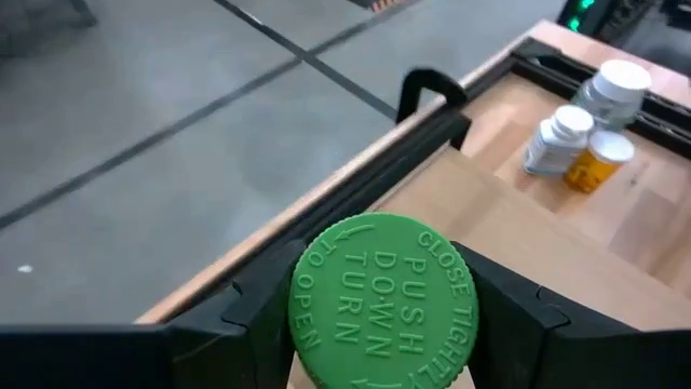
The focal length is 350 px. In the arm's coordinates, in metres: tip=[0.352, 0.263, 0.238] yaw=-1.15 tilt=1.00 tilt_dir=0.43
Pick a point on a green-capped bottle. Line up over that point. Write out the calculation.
Green-capped bottle: at (380, 300)
Where the gripper would land: (379, 258)
Offset right in the picture ~ -0.003 m
Offset up in the picture ~ -0.023 m
Picture right, in the arm's axes = (cos(yaw), sin(yaw)) = (cos(-1.15), sin(-1.15)) = (0.408, -0.913)
Picture up, in the arm's axes = (-sin(yaw), cos(yaw)) = (0.913, 0.408)
Move = offset right * picture right + offset up * picture up = -0.003 * (0.408, -0.913) + (-0.023) * (0.913, 0.408) = (-0.022, -0.007) m
Target = tip + move = (0.352, 0.263) + (-0.022, -0.007) = (0.330, 0.256) m
Length of the move = sqrt((-0.022)**2 + (-0.007)**2) = 0.023 m
Lined up to begin with (within 0.02 m)? 0.023 >= 0.02, so no
